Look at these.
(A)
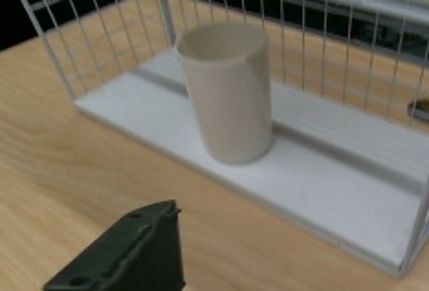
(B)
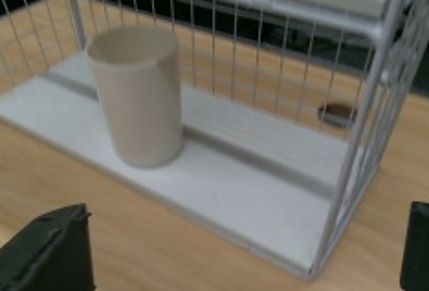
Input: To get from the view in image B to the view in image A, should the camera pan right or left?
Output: left
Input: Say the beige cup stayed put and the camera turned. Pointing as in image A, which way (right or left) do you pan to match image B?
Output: right
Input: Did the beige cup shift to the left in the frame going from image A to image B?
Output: yes
